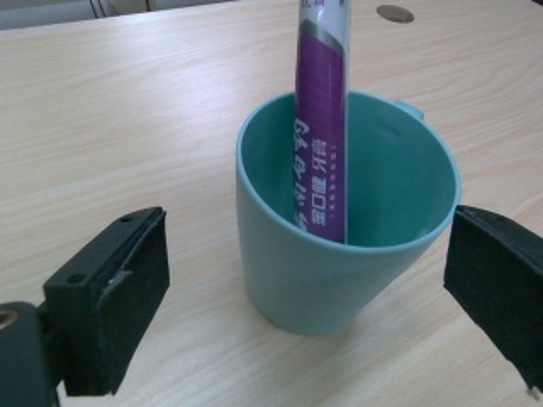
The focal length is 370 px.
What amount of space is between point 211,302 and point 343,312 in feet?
0.25

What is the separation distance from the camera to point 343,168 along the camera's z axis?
5.86 inches

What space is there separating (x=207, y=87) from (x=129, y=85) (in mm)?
66

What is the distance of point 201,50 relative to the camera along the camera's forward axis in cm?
36.0

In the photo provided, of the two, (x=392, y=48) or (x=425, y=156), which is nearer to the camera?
(x=425, y=156)

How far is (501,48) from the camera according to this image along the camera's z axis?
0.43 m

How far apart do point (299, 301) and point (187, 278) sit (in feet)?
0.26

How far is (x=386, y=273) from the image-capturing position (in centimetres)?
13.1

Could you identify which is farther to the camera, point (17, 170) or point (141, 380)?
point (17, 170)

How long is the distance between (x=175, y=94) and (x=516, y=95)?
0.34 metres

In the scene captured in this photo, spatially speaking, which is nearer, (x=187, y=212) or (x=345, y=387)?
(x=345, y=387)

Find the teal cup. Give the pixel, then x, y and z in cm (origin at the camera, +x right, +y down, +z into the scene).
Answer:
(306,280), at (1.3, 2.9, 14.0)

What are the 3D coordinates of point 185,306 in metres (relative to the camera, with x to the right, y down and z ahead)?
(-0.047, 0.056, 0.202)

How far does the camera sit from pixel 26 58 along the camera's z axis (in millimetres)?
321

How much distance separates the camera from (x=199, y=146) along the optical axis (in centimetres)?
27.7

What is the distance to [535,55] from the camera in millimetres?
433

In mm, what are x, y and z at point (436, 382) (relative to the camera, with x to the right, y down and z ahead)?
(87, 94, 193)

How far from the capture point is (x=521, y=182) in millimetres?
291
